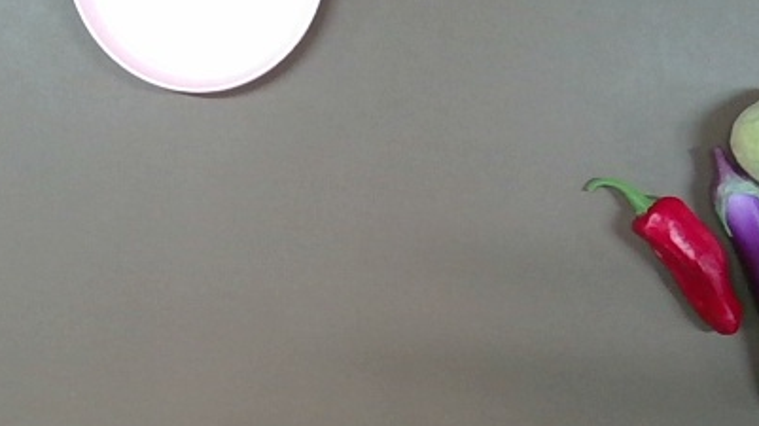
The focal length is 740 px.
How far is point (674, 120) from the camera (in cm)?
59.6
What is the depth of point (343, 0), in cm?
57.9
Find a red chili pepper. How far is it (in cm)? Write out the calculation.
Position in the image: (682, 241)
Edge pixels: (624, 182), (741, 313)
Span in the image = sqrt((741 - 624)^2 + (313 - 182)^2) = 176 px
True span: about 14.8 cm
Distance from the camera = focal length * true span / span in the image = 740 * 14.8 / 176 = 62.2 cm
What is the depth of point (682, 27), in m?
0.58
